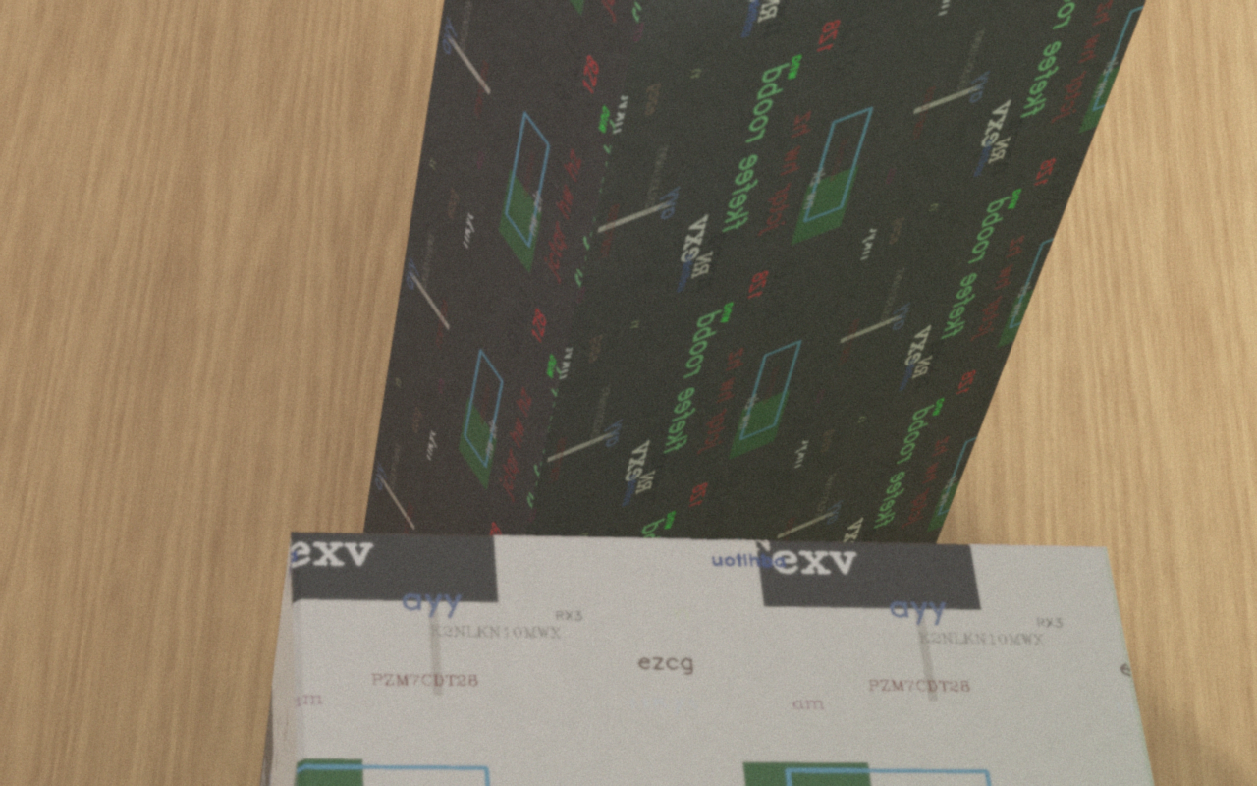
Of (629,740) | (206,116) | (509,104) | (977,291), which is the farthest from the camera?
(206,116)

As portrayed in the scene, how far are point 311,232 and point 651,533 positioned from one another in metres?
0.126

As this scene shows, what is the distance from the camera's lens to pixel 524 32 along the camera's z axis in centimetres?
42.9

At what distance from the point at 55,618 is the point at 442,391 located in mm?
93

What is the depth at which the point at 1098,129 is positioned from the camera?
65.1 cm

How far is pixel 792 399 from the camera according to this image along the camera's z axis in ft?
1.636

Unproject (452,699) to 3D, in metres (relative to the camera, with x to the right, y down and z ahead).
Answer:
(-0.018, 0.032, 0.353)

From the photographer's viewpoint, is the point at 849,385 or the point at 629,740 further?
the point at 849,385

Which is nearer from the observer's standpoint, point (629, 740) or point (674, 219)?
point (629, 740)

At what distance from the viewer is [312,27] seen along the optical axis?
2.087 ft

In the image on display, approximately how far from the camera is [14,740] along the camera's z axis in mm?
534

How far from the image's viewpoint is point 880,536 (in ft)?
1.816

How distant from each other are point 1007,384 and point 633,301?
0.171 m

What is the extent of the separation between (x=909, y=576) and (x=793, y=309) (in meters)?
0.112

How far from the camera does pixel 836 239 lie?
1.538ft

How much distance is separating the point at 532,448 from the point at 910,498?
3.82 inches

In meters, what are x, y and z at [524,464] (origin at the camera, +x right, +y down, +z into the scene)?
(-0.015, 0.010, 0.477)

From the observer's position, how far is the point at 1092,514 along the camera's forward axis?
0.593 m

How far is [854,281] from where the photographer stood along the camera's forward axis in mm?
481

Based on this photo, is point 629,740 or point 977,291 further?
point 977,291

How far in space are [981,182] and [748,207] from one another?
0.046 metres

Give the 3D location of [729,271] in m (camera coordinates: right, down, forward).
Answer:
(0.014, -0.016, 0.459)

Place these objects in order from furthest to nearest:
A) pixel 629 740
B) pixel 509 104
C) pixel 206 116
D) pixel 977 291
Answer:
pixel 206 116
pixel 977 291
pixel 509 104
pixel 629 740
